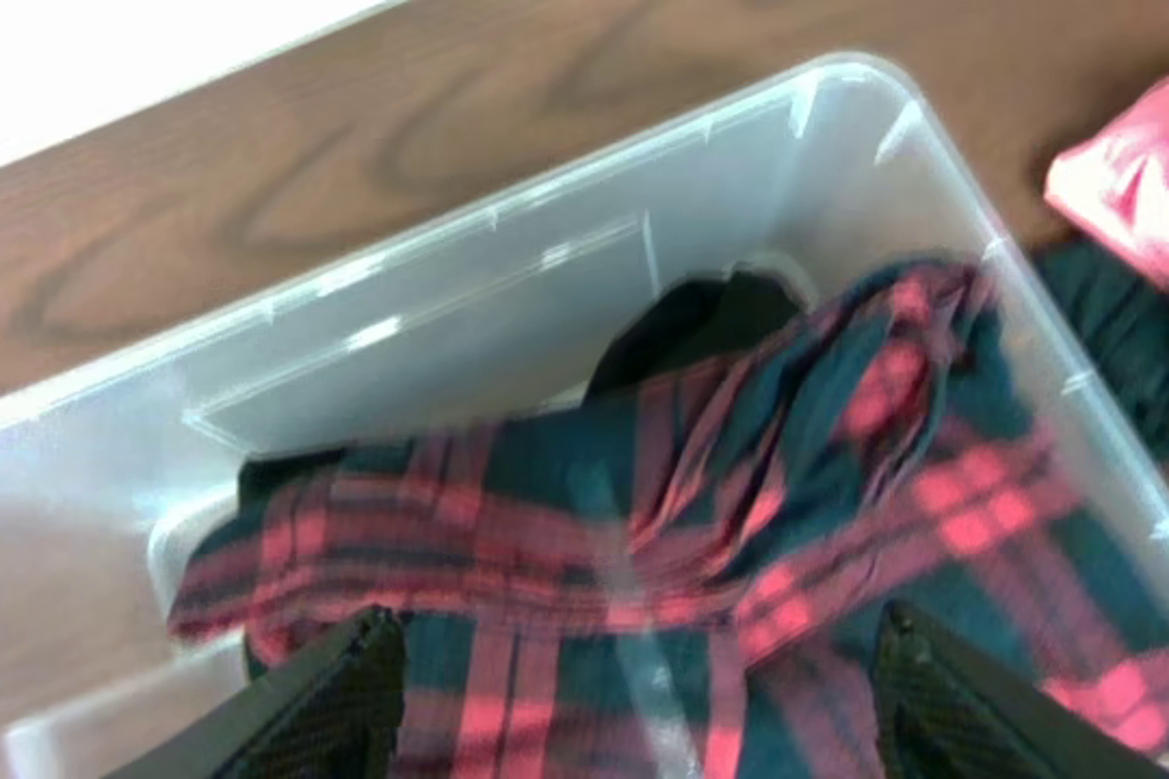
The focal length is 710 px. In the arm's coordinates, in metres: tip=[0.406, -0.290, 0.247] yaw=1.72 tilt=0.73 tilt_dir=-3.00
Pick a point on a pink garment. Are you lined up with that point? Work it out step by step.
Pink garment: at (1139, 182)
Where the gripper would land if lowered straight down: (613, 610)
Error right in the image ≈ 0.251 m
Error up in the image ≈ 0.197 m
Image right, in the arm's axes = (cos(yaw), sin(yaw)) = (cos(1.72), sin(1.72)) = (-0.149, 0.989)
Image up, in the arm's axes = (-sin(yaw), cos(yaw)) = (-0.989, -0.149)
Move = error right · image right + error up · image up = 0.251 · (-0.149, 0.989) + 0.197 · (-0.989, -0.149) = (-0.232, 0.219) m
Target = tip + move = (0.406, -0.290) + (-0.232, 0.219) = (0.174, -0.071) m
Length of the move = √((-0.232)² + 0.219²) = 0.319 m
Lined up (within 0.02 m)? 0.319 ≥ 0.02, so no
